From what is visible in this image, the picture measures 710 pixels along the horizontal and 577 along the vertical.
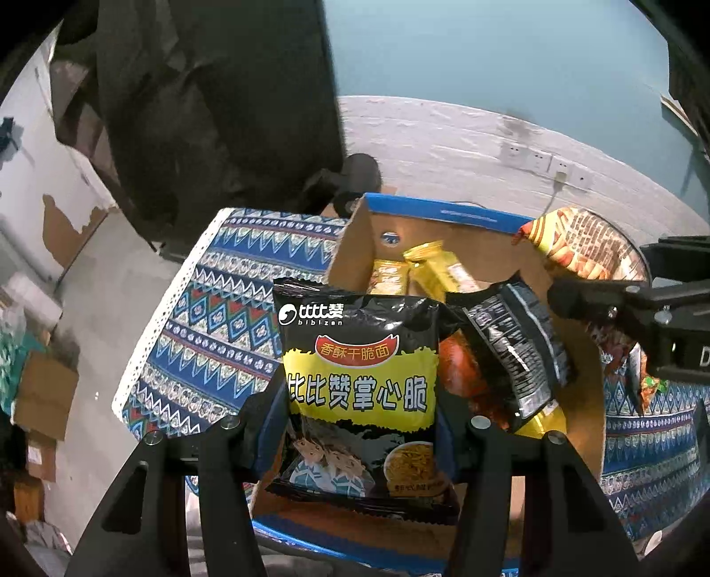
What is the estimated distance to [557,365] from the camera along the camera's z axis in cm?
14.9

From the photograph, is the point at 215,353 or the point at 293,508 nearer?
the point at 293,508

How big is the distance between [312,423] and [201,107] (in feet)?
1.499

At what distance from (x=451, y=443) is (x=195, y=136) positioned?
51.0 centimetres

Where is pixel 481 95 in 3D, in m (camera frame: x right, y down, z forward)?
(0.348, -0.553, 0.526)

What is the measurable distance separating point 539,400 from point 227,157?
0.532m

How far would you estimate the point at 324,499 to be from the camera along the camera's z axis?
9.5cm

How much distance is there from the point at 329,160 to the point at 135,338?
37.39 inches

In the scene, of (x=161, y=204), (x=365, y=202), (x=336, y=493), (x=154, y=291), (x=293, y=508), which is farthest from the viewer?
(x=154, y=291)

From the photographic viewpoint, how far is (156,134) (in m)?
0.321

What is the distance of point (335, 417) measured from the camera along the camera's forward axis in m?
0.094

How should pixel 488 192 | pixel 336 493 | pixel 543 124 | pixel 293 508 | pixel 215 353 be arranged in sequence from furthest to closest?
pixel 488 192 > pixel 543 124 > pixel 215 353 > pixel 293 508 > pixel 336 493

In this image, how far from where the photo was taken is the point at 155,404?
0.265 metres

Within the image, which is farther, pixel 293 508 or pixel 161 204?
pixel 161 204

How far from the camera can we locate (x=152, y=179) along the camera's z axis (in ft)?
1.326

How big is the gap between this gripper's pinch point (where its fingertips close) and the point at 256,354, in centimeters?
22.1

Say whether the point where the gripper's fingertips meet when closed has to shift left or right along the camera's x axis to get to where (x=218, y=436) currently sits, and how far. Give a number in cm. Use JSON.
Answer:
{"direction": "left", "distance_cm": 4.0}

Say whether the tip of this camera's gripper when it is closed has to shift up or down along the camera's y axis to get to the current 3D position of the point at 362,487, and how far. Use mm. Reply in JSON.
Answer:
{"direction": "down", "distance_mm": 40}

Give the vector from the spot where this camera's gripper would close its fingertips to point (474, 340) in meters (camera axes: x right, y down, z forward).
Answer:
(0.081, -0.007, 0.038)

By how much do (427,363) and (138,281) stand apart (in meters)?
1.304

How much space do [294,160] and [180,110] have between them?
33.0cm

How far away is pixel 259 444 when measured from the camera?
0.231 ft

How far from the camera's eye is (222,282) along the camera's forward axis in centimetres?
36.3

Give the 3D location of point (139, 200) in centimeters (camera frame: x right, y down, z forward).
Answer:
(-47.1, -21.6, 43.3)

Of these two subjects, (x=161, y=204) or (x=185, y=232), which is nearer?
(x=161, y=204)

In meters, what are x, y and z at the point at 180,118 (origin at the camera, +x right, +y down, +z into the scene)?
(-0.280, -0.292, 0.302)

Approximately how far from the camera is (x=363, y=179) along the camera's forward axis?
2.443ft
